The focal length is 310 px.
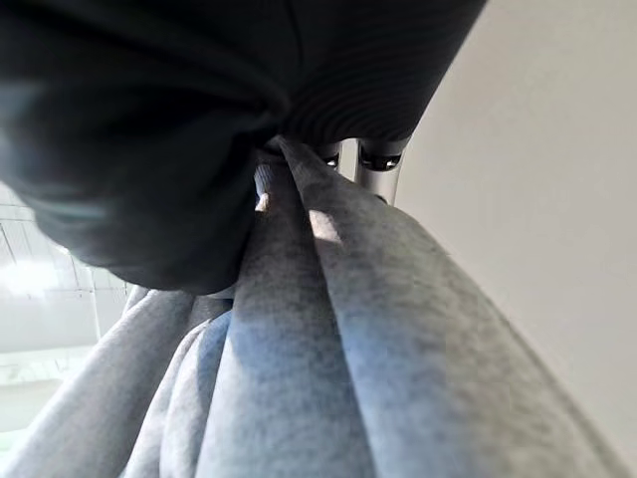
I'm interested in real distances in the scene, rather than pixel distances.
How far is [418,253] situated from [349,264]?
0.02 meters

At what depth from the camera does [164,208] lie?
0.07 m

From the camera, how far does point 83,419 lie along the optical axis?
0.09 metres

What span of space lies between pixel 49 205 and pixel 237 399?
5.5cm

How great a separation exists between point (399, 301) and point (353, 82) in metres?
0.05

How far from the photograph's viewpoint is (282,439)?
59mm

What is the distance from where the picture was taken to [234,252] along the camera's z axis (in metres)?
0.08

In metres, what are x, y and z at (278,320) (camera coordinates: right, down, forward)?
(-0.006, 0.015, 0.072)

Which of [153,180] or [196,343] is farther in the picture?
[196,343]

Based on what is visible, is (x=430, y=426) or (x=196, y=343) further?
(x=196, y=343)

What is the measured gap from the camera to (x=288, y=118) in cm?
8.0

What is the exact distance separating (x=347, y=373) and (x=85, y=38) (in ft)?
0.23

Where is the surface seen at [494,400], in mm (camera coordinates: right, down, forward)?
(31, 24, 51)

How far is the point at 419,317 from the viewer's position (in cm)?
6.1

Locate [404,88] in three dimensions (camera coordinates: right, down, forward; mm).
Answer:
(24, -39, 74)

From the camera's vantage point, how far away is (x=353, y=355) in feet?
0.20

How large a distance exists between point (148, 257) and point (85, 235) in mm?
14

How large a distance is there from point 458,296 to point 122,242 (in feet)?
0.24

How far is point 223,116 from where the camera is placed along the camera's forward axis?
0.06 meters

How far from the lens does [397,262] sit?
7.1 centimetres
